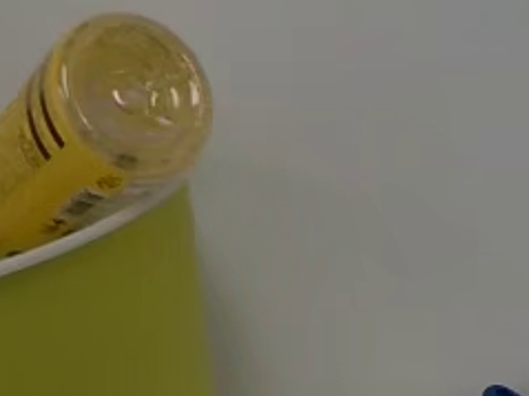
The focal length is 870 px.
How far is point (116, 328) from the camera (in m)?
0.315
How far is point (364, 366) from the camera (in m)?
0.519
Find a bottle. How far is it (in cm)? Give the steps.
Location: (105, 111)
Opposite edges: (33, 73), (105, 213)
Span in pixels = √((105 − 33)² + (213 − 73)²) = 157 px
True span ≈ 5.6 cm
Distance = focal length × true span / span in pixels = 870 × 5.6 / 157 = 31.0 cm
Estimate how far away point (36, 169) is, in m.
0.314
